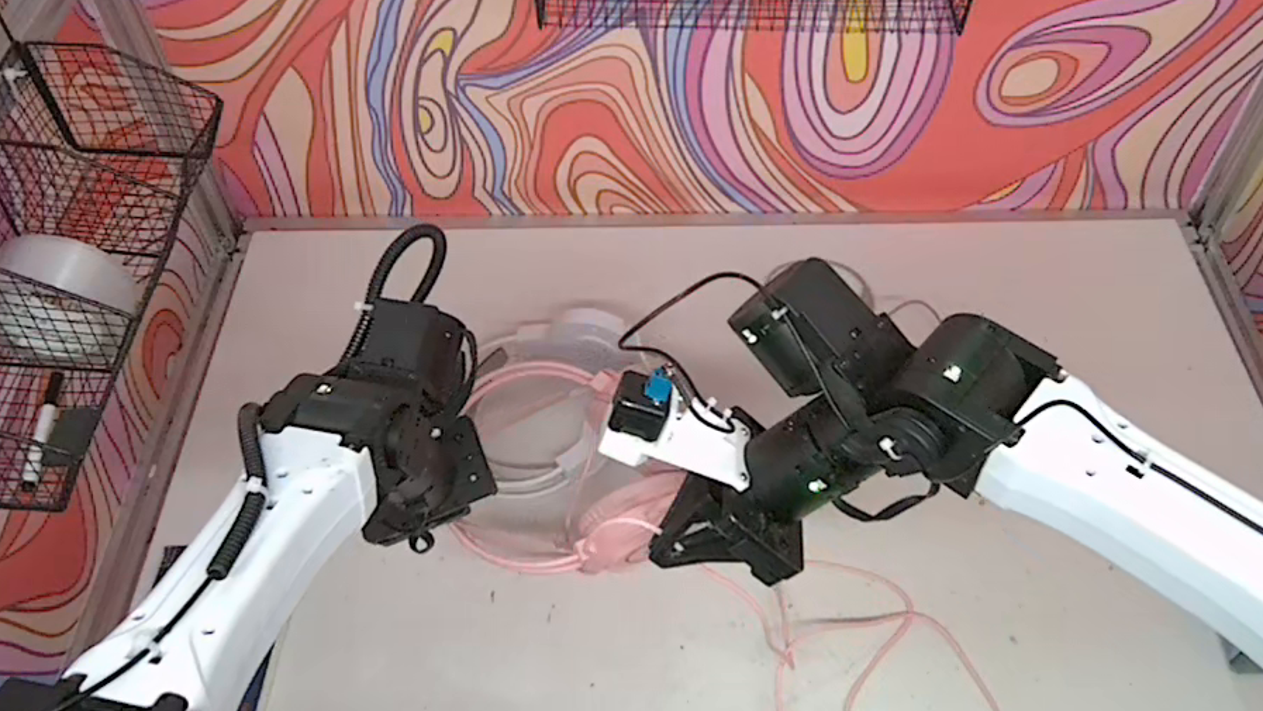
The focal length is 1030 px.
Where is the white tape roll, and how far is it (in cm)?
(37, 294), 70.9 cm
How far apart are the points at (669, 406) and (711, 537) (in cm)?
12.4
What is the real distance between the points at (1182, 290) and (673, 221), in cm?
60.2
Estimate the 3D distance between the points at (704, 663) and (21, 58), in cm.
76.2
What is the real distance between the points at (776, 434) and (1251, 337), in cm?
84.2
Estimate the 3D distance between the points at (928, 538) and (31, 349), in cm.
76.7
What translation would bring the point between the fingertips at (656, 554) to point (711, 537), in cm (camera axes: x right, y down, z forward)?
3.6, -1.4, -1.1
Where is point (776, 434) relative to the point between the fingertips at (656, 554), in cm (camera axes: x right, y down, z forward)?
7.3, -8.8, -7.5
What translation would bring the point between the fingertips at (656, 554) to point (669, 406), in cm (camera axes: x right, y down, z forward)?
0.9, -10.6, -8.8
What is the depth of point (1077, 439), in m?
0.49
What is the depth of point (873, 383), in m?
0.56
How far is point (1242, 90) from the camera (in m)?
1.17
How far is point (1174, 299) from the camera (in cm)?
118.6
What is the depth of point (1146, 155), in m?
1.24
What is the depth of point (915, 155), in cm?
122.8
